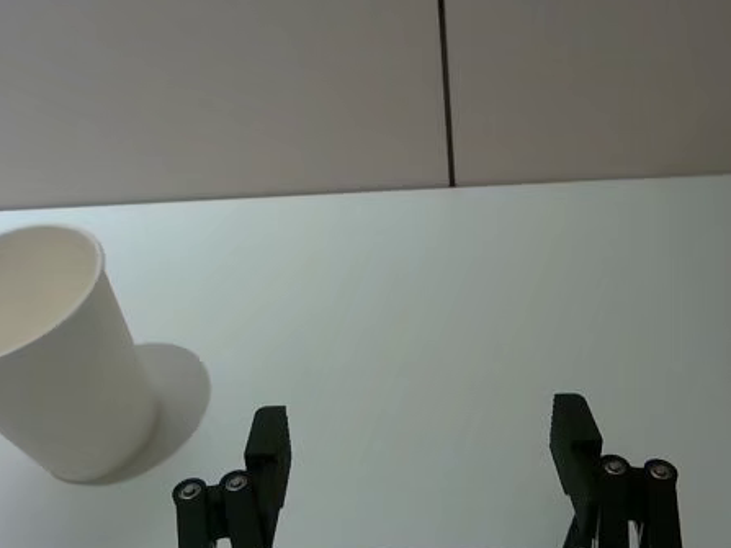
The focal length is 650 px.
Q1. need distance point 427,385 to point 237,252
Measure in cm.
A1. 17.8

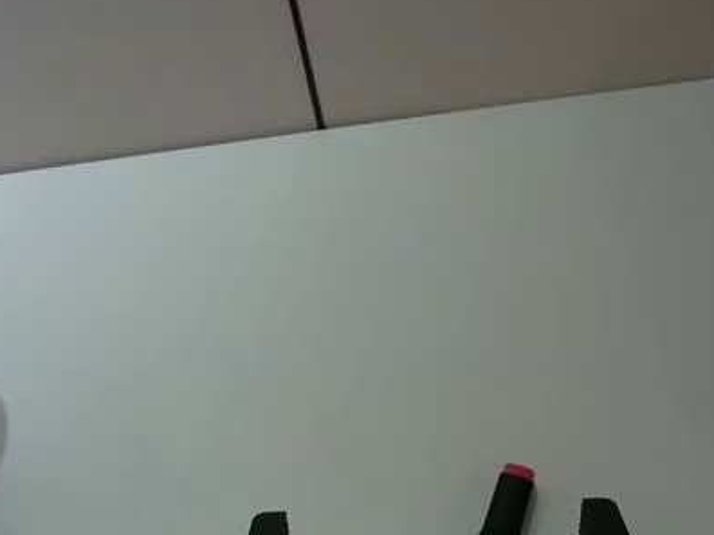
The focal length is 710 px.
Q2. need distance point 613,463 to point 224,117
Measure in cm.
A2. 28.6

